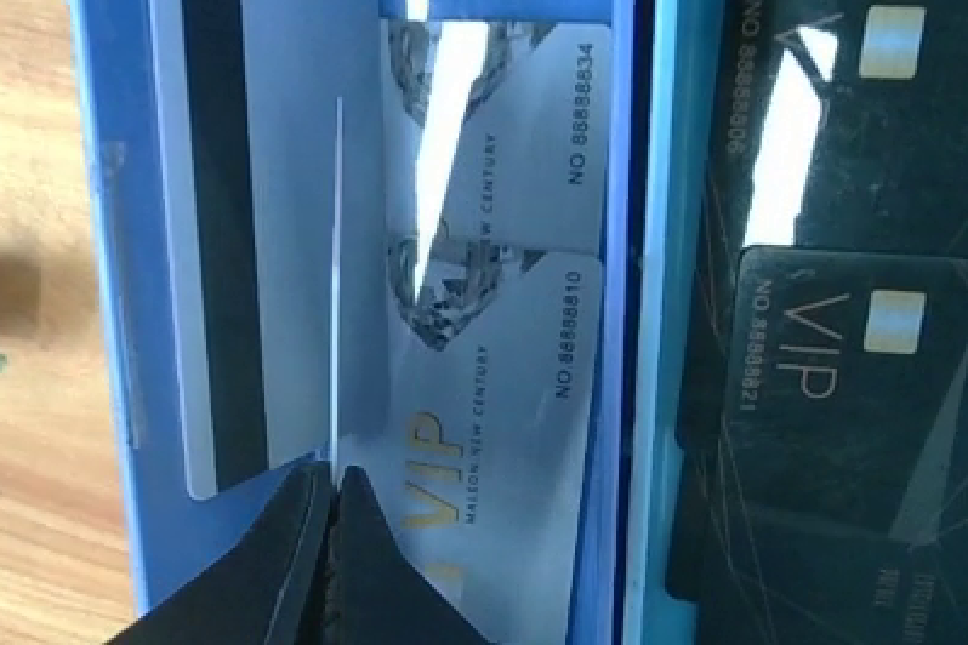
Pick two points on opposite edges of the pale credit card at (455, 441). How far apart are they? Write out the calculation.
Actual span ~ 4.2 cm
Opposite edges: (378, 434), (583, 454)
Span in the image = sqrt((583 - 378)**2 + (454 - 434)**2) = 206 px
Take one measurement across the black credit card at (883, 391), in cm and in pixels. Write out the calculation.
Actual span ~ 7.3 cm
Opposite edges: (842, 638), (906, 258)
Span in the image = sqrt((906 - 842)**2 + (638 - 258)**2) = 385 px
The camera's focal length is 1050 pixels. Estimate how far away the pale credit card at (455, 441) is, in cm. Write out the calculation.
Depth = focal length * actual span / span in the image = 1050 * 4.2 / 206 = 21.4 cm
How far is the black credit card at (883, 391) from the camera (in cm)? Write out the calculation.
Depth = focal length * actual span / span in the image = 1050 * 7.3 / 385 = 19.9 cm
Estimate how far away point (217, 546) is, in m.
0.173
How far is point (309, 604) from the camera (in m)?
0.091
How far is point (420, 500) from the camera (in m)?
0.220
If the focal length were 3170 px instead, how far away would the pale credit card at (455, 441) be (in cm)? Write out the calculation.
Depth = focal length * actual span / span in the image = 3170 * 4.2 / 206 = 64.6 cm
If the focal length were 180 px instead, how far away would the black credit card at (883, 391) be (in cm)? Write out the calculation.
Depth = focal length * actual span / span in the image = 180 * 7.3 / 385 = 3.4 cm
